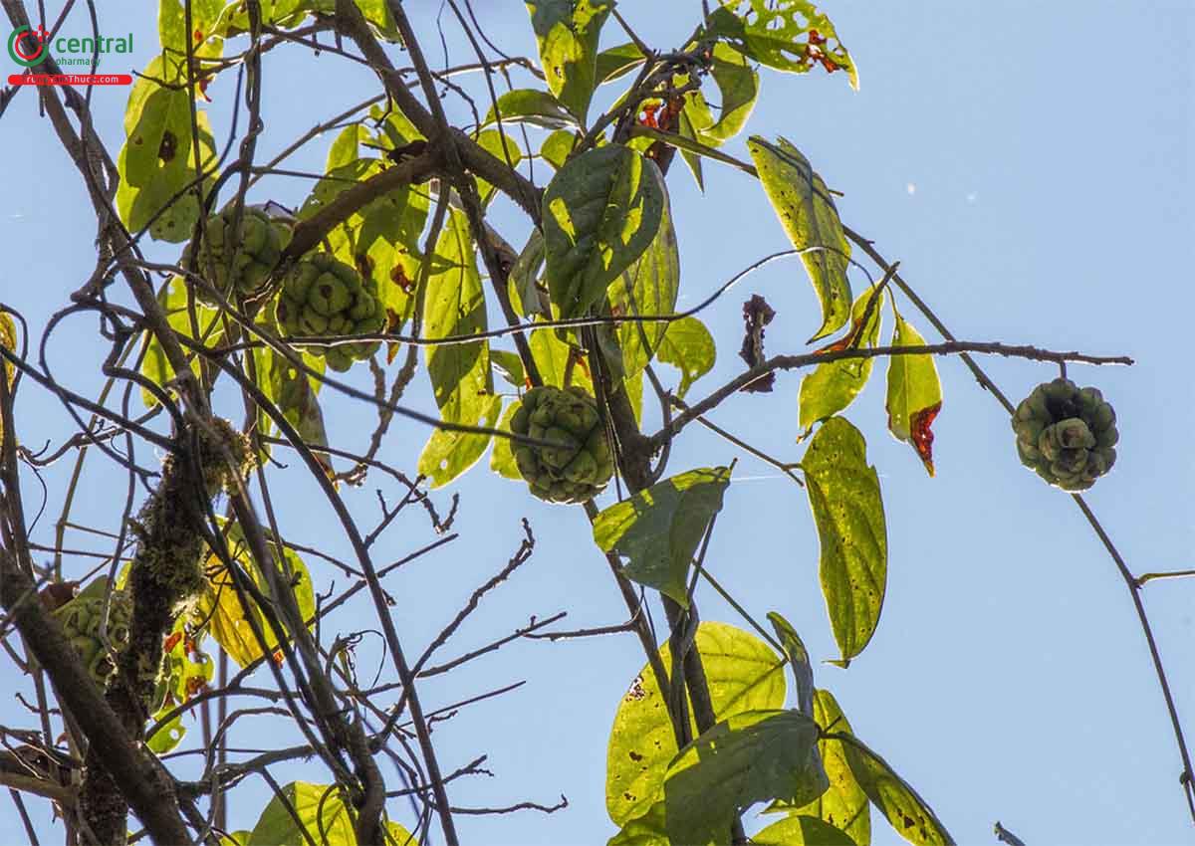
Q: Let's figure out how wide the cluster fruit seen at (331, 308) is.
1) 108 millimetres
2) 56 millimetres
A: 2)
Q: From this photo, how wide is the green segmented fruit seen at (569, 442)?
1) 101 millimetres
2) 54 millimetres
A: 2)
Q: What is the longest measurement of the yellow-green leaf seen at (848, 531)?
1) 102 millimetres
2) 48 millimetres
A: 1)
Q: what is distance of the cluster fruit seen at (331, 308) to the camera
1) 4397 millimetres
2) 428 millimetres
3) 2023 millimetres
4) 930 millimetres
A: 4)
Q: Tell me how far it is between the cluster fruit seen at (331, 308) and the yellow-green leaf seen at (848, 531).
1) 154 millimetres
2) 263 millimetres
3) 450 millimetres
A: 2)
